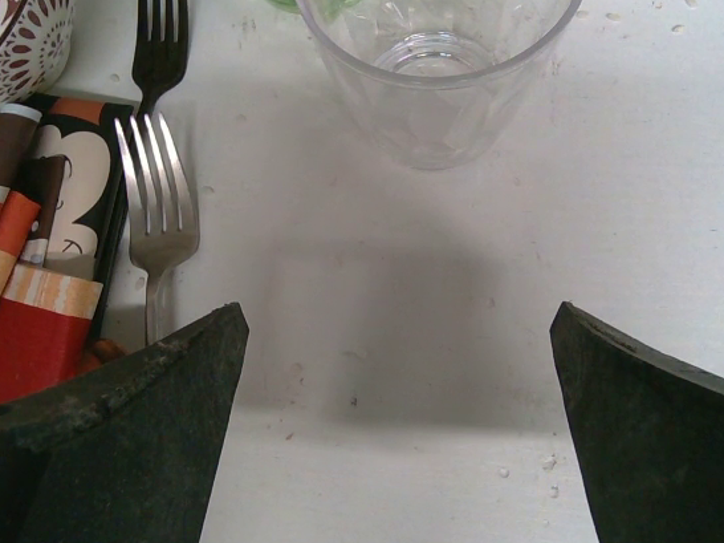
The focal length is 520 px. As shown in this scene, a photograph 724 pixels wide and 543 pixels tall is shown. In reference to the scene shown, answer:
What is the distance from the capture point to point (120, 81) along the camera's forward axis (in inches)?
8.57

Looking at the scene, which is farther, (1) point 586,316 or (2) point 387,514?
(2) point 387,514

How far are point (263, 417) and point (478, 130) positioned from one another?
0.119 meters

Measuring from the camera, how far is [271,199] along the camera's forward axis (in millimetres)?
198

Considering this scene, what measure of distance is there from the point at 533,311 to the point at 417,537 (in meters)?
0.083

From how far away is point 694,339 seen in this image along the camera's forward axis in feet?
0.552

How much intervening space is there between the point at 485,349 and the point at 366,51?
12.1cm

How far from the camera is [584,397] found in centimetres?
11.7

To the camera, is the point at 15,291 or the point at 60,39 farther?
the point at 60,39

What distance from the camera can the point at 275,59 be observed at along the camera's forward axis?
0.211 metres

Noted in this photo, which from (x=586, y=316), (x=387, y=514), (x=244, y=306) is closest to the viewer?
(x=586, y=316)

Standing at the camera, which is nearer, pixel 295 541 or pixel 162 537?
pixel 162 537

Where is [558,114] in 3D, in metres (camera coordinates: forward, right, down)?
(0.191, 0.074, -0.058)

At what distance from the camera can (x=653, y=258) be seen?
17.5 cm

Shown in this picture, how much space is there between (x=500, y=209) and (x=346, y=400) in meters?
0.086

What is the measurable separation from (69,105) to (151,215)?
58 millimetres

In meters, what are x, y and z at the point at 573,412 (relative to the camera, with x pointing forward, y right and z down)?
(0.123, 0.050, 0.033)

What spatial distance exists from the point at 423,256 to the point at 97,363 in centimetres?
11.8

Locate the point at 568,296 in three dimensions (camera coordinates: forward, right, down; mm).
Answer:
(176, 70, 9)

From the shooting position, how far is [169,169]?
0.664ft

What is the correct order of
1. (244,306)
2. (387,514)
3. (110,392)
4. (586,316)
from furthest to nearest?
(244,306) → (387,514) → (586,316) → (110,392)

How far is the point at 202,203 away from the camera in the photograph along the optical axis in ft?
0.660

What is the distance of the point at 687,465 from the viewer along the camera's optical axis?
0.260ft
